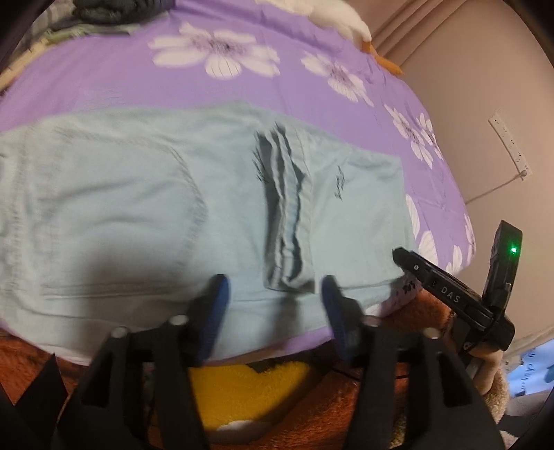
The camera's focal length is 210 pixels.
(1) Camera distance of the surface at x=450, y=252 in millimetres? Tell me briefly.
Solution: The depth is 352 millimeters.
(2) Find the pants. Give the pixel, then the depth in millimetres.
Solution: x=138, y=193, 117 millimeters
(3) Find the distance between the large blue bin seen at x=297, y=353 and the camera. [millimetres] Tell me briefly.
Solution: I don't see any large blue bin in this image.
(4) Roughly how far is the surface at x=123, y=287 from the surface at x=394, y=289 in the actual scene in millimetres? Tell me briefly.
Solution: 252 millimeters
